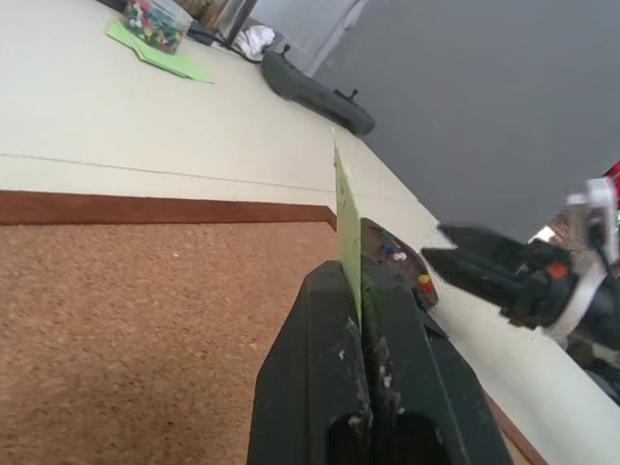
The camera depth at pixel (378, 323) is 7 cm.
The camera is separated from pixel (182, 300) by 20 cm.
The nearer to the camera, of pixel (249, 85) and pixel (132, 407), is pixel (132, 407).
Pixel (284, 392) has a depth from the camera of 6 cm.
The camera is separated from pixel (76, 279) by 17 cm.
